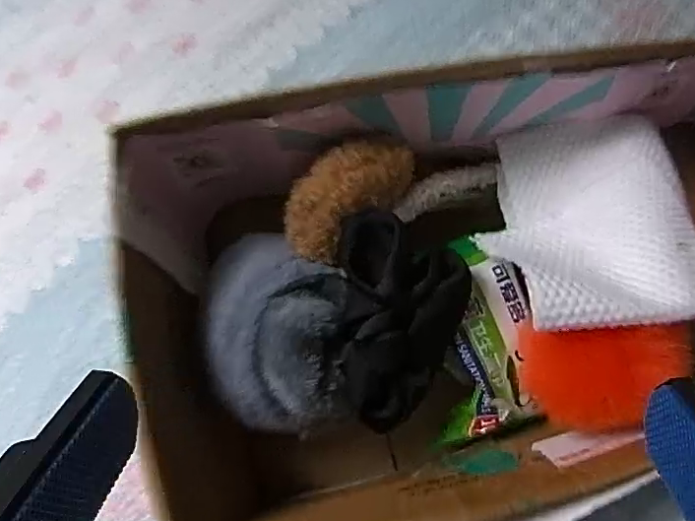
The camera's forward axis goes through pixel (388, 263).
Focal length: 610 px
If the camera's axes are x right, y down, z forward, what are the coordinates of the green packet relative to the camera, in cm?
(4.6, 4.0, 26.1)
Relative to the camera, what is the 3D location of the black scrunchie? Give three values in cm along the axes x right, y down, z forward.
(0.5, 3.5, 23.9)
